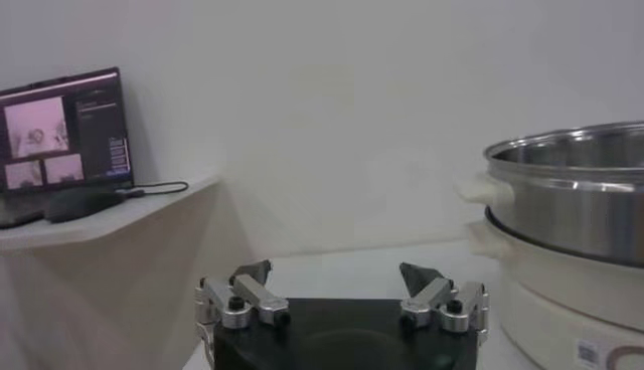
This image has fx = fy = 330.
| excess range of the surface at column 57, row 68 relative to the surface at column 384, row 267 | 14.4 cm |
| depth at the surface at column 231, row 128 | 71.8 cm |
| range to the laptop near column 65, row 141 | 74.3 cm |
